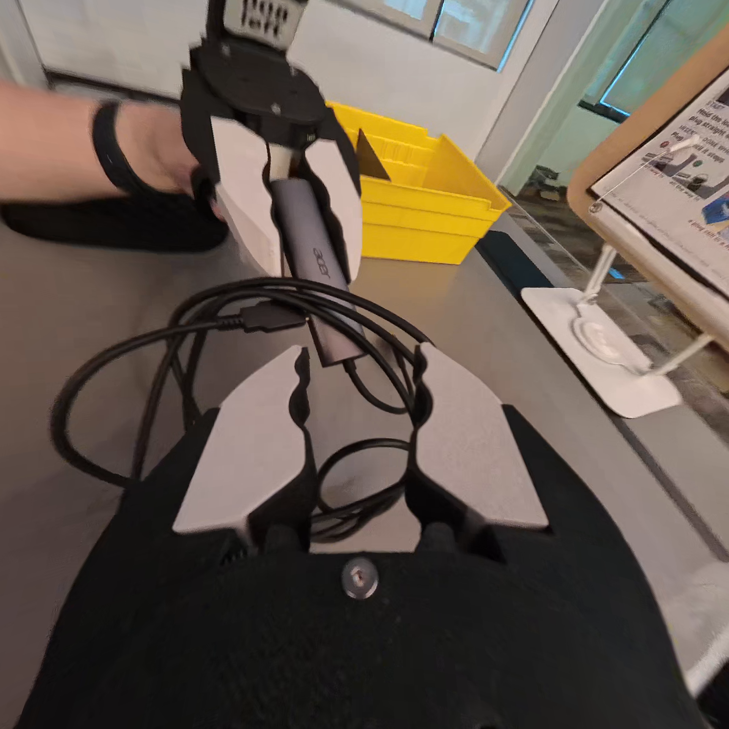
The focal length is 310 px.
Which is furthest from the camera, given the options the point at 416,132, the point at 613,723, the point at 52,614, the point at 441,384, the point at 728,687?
the point at 416,132

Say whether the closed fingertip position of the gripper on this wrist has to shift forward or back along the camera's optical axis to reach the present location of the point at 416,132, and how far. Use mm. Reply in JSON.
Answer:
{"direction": "forward", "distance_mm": 330}

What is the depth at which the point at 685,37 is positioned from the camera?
294.1 cm

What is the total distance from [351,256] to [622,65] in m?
4.695

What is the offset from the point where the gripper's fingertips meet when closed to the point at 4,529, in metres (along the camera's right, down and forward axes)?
(-0.188, 0.093, 0.015)

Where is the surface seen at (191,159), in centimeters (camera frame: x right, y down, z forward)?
(-12.1, -14.4, 21.5)

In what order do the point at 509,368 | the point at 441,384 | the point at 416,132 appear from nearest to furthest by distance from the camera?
the point at 441,384 → the point at 509,368 → the point at 416,132

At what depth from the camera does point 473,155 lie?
3.105 meters

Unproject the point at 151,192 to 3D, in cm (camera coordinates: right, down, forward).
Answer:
(-18.1, -14.6, 26.0)

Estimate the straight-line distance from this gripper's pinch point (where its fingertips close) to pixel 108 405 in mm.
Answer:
190

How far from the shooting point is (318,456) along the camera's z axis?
23.3 cm

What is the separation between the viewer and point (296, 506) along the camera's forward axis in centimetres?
7.2

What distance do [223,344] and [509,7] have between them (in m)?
3.587

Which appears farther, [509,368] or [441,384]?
[509,368]

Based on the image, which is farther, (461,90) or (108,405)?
(461,90)

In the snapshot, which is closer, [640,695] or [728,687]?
[640,695]

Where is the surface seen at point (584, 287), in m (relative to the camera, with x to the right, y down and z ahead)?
(1.677, -0.590, 2.335)

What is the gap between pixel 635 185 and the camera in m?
0.336

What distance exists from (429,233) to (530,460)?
1.229 feet

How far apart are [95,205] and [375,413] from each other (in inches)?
12.88

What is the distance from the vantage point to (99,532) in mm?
171

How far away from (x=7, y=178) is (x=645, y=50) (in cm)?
489.1

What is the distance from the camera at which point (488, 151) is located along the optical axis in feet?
9.901

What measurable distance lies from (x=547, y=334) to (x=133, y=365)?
474mm

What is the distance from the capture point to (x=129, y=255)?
29.2cm

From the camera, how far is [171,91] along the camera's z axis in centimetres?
202.6

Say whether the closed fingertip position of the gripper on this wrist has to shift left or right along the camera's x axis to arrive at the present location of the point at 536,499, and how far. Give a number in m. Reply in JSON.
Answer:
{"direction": "right", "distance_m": 0.039}
